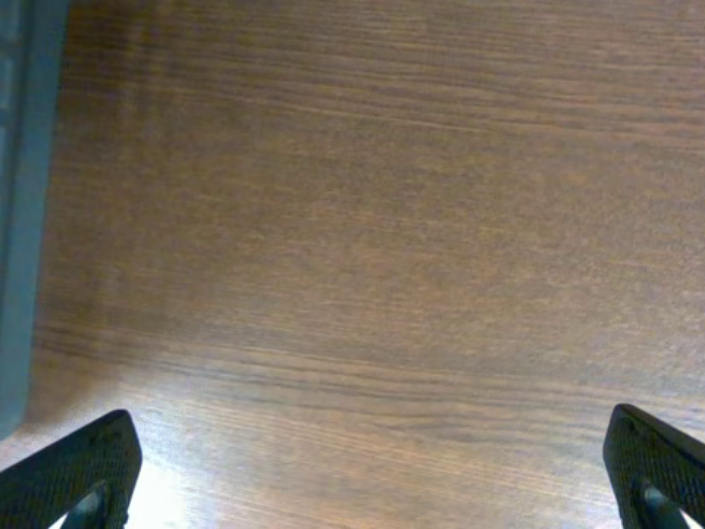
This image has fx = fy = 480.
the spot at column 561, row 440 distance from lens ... 25 centimetres
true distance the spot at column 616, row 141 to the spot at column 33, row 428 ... 39 centimetres
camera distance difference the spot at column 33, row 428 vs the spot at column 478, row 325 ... 5 centimetres
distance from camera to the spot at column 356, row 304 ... 27 centimetres
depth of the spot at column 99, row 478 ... 8 centimetres
